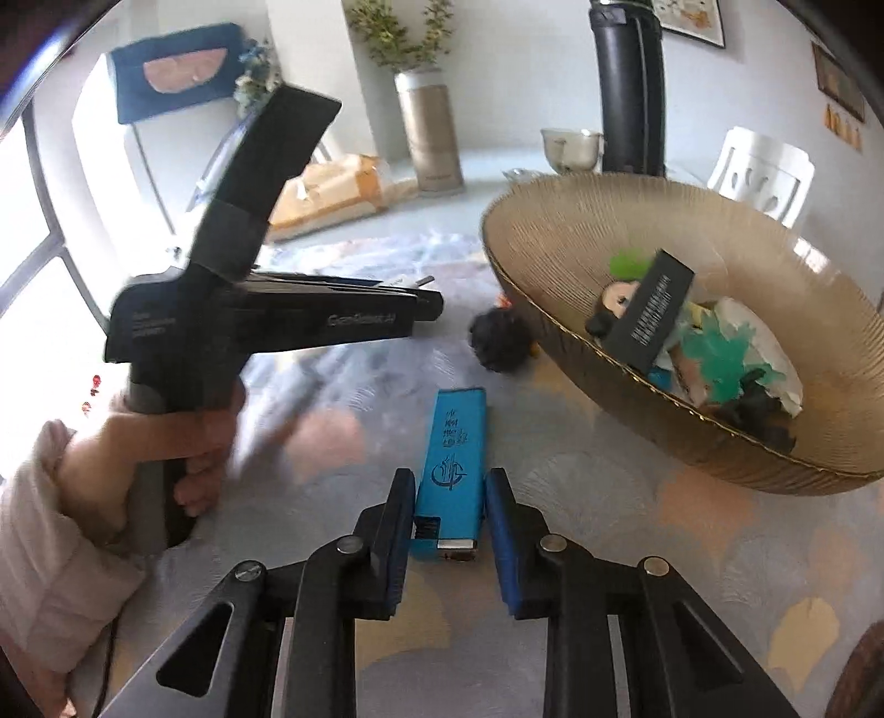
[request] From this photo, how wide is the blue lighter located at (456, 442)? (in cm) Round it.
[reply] around 2cm
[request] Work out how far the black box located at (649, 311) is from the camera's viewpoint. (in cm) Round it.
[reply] around 13cm
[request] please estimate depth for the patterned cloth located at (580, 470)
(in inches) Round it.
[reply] around 5in
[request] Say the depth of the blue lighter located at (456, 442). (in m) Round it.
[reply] around 0.13m
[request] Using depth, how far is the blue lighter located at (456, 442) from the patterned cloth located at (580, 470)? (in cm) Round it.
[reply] around 5cm
